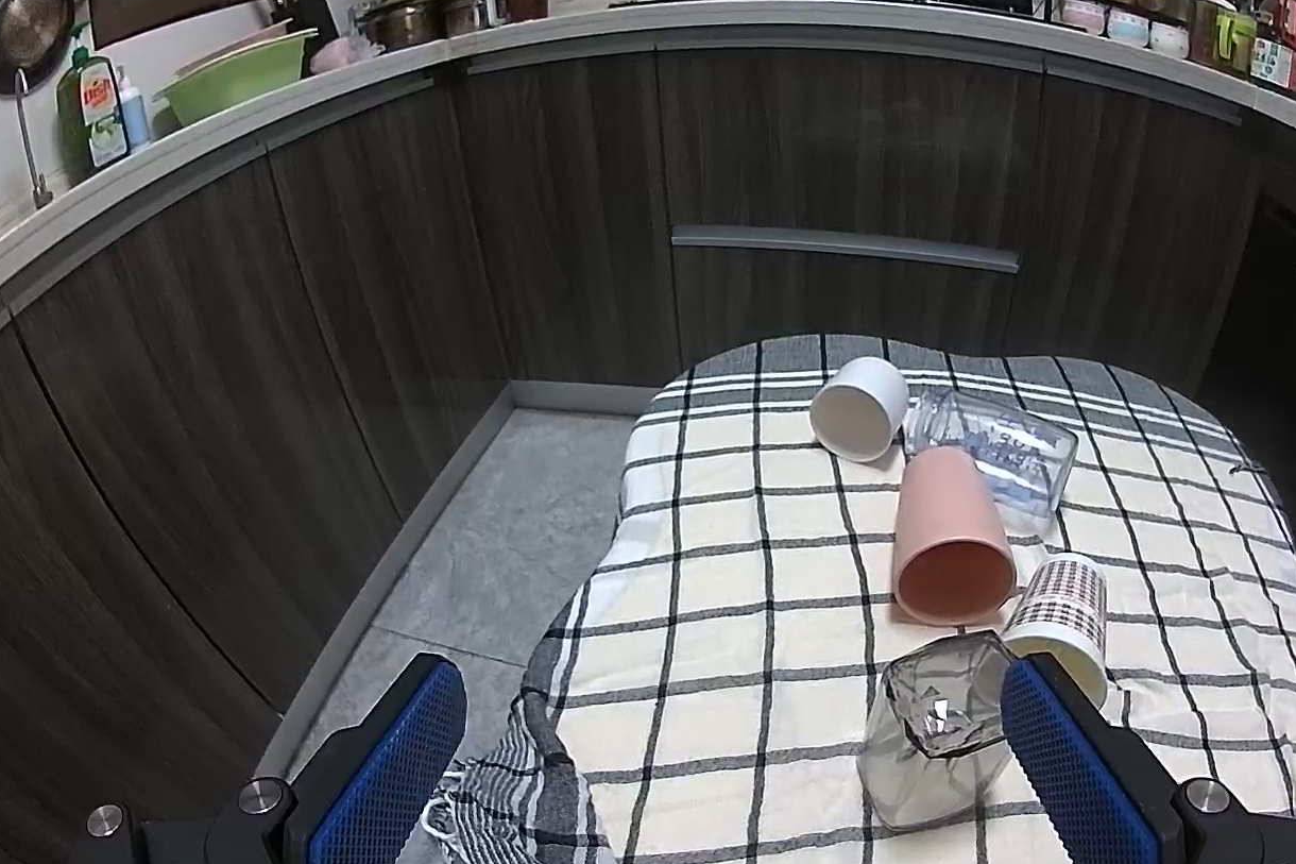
Q: Is more or less of the white cup at pixel column 860, row 407 found on the photo's left half than on its right half?
A: Less.
Q: Compared with panning right, does panning the camera left carry more or less chance of the pink cup at pixel column 955, row 570 blocking the middle of the view?
A: Less.
